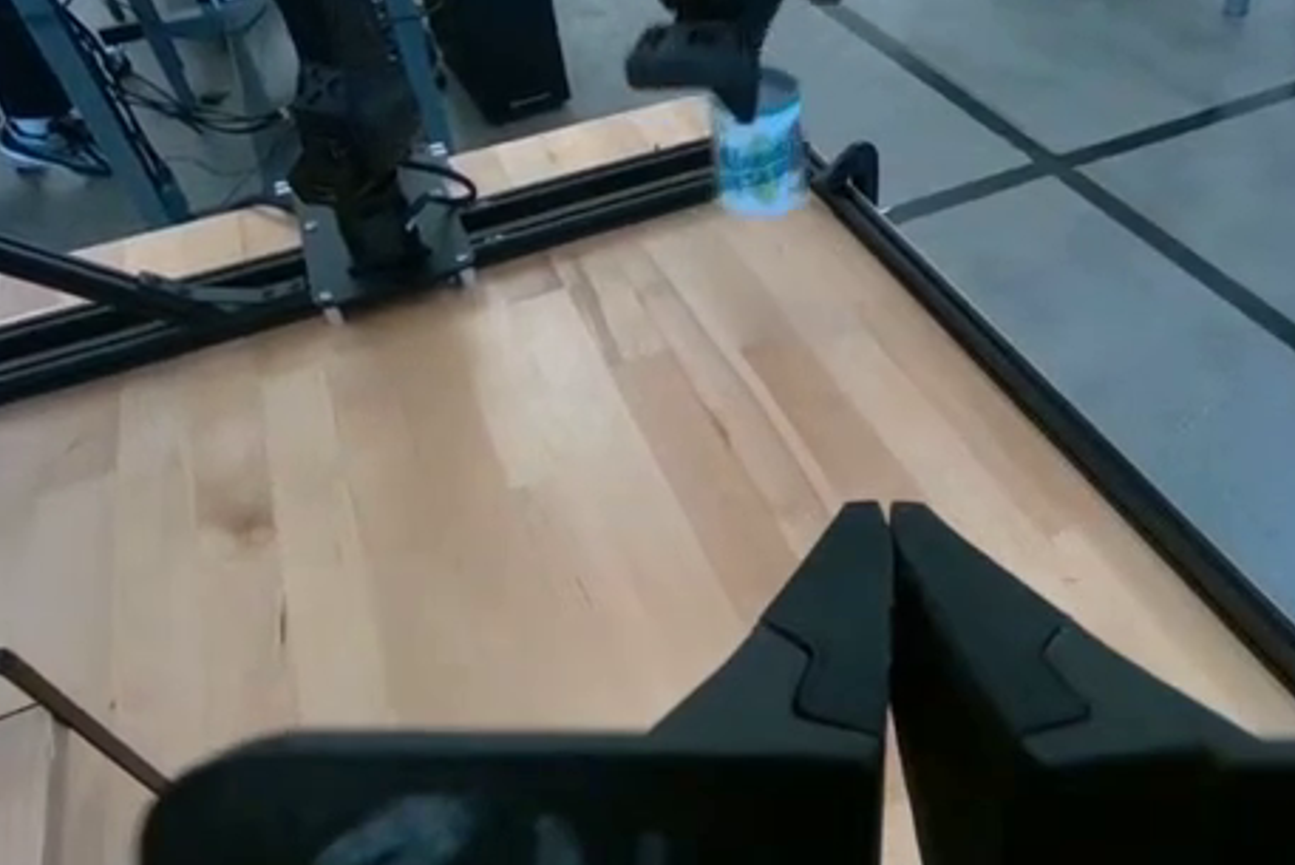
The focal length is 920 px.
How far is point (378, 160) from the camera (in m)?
0.665
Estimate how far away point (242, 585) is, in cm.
54.6
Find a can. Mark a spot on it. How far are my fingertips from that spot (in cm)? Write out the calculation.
Where the fingertips would meet: at (873, 554), depth ≈ 10.9 cm
Can: at (760, 148), depth ≈ 62.2 cm
Ahead = object depth − fingertip depth = 62.2 − 10.9 = 51.3 cm
Right of the fingertips ≈ -2.7 cm
Down from the fingertips ≈ -18.8 cm
Distance = √(ahead² + right² + down²) = √(51.3² + (-2.7)² + (-18.8)²) = 54.7 cm
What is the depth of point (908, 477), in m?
0.596
